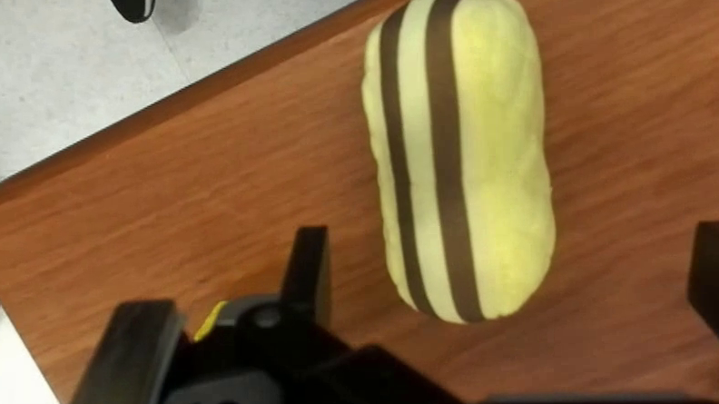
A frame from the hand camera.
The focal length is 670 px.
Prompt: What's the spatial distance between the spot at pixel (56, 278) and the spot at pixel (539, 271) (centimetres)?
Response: About 17cm.

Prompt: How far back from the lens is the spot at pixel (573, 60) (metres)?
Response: About 0.21m.

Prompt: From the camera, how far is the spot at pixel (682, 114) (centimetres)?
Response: About 20cm.

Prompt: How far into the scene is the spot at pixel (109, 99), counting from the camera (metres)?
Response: About 0.99m.

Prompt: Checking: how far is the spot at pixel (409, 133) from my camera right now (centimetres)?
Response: About 17cm.

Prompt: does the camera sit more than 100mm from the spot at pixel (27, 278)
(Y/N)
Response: Y.

